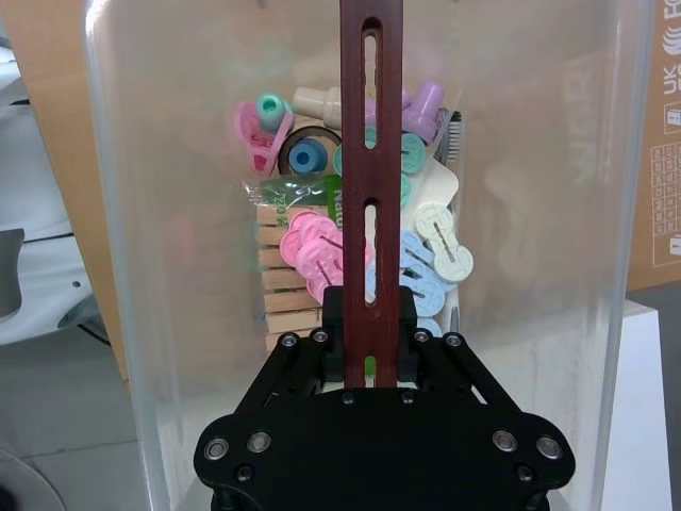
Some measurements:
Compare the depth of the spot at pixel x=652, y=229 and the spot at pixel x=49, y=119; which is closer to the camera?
The spot at pixel x=49, y=119
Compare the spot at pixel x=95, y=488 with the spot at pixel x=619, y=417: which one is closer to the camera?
The spot at pixel x=619, y=417
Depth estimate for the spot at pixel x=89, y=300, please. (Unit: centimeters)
67.6 cm
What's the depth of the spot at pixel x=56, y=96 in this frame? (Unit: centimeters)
36.3 cm
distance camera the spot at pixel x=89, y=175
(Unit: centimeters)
37.8 cm
